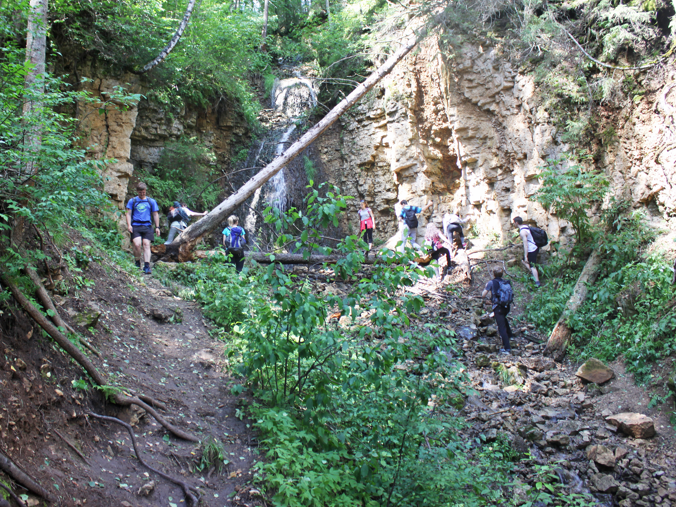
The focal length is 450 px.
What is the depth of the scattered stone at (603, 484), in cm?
484.8
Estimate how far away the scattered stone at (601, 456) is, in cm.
516.8
